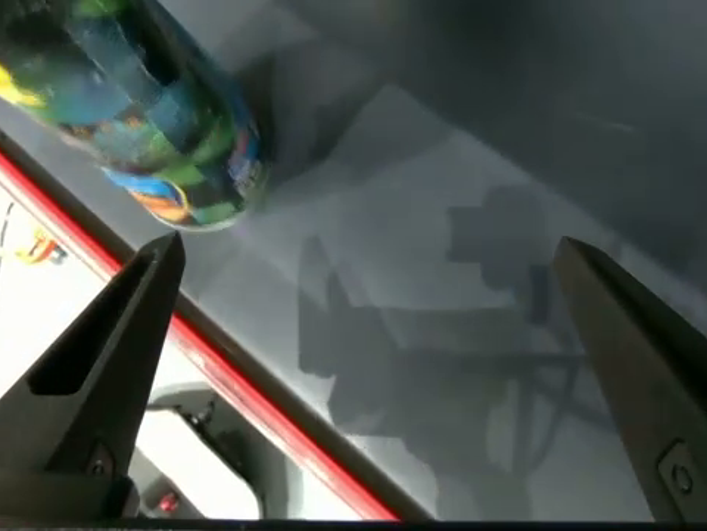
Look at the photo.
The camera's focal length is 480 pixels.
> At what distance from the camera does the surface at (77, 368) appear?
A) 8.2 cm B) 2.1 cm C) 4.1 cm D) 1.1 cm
A
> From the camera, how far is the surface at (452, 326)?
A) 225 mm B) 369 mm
A
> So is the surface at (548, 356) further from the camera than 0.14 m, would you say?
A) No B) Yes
B
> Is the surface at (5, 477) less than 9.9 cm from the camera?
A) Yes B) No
A
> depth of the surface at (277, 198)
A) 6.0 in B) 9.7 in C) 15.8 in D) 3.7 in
B
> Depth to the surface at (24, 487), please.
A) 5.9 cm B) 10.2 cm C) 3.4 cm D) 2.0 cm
A
